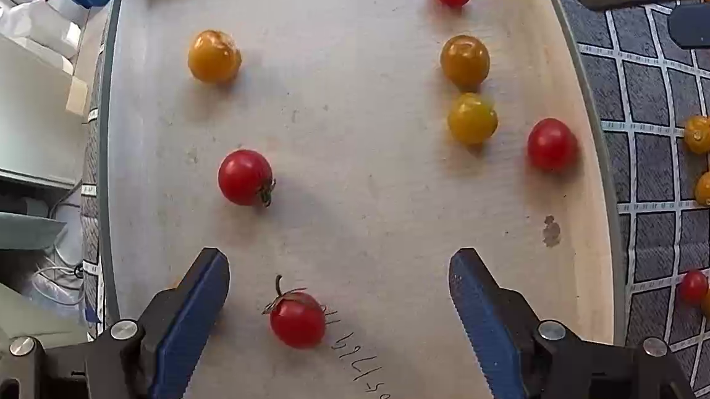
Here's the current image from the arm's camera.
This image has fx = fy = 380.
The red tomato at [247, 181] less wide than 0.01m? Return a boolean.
false
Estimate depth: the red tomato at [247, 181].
about 14.8cm
